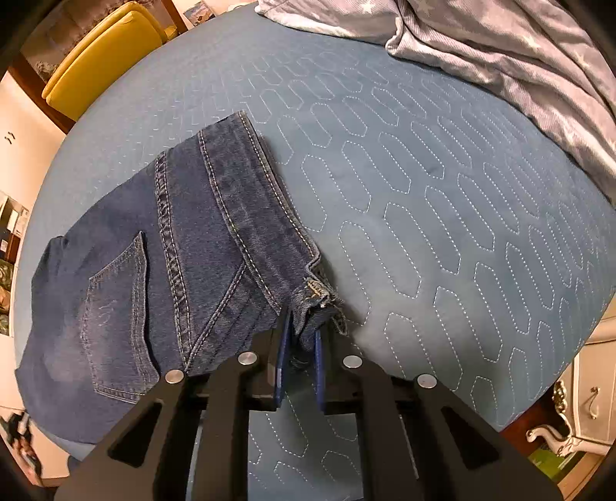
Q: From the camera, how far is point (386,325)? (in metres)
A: 0.129
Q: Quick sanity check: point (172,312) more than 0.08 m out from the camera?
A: yes
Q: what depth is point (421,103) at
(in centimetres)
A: 18.5
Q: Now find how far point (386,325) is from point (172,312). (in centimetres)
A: 13.0
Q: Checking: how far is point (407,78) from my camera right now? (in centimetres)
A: 20.3
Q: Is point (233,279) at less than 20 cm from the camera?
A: yes
